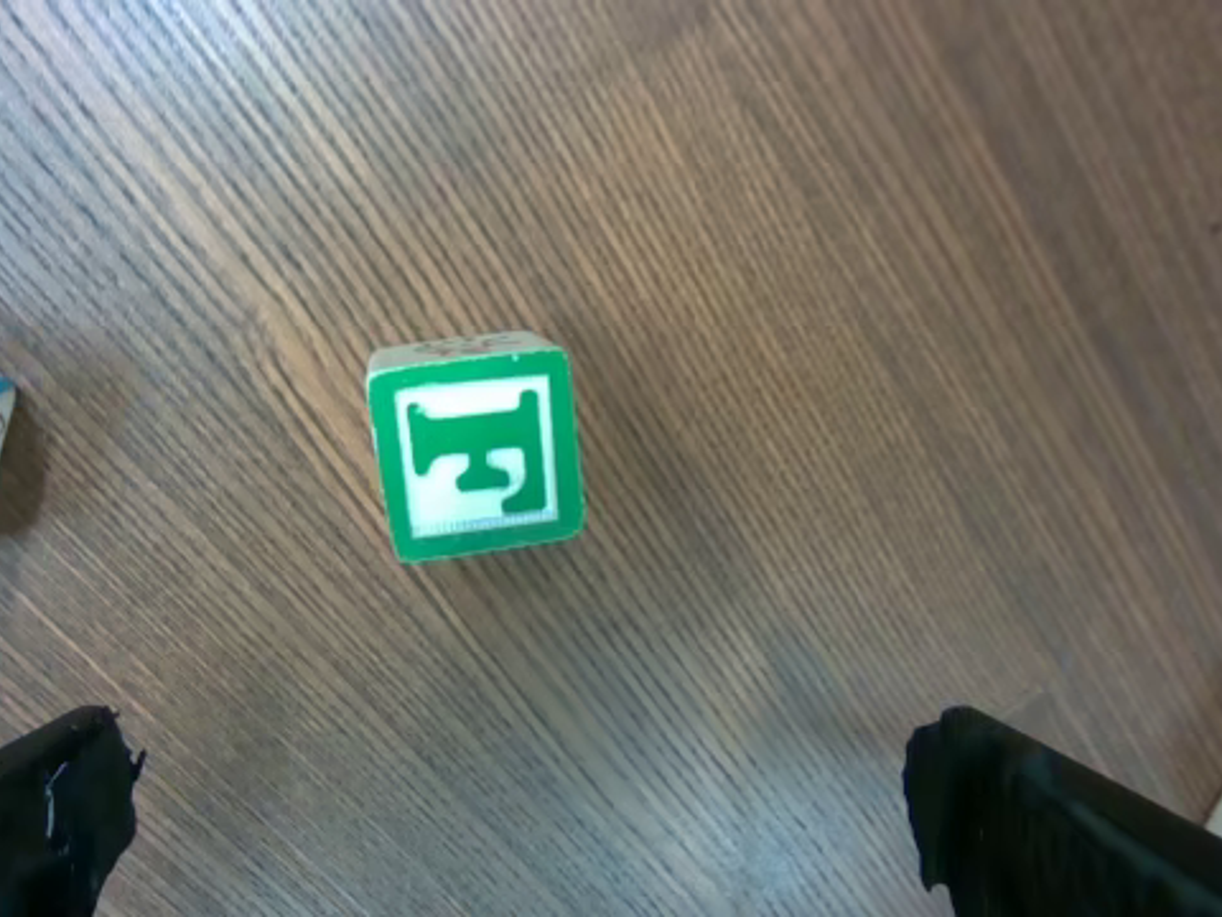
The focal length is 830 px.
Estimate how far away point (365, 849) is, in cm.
17.1
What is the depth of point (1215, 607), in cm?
19.2
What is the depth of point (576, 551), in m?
0.162
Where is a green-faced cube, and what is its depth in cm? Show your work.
Location: (472, 411)
Opposite edges: (379, 458), (573, 430)
Apparent size = √((573 - 379)² + (458 - 430)²) = 196 px
Actual size ≈ 2.9 cm
Depth = focal length × actual size / apparent size = 830 × 2.9 / 196 = 12.3 cm
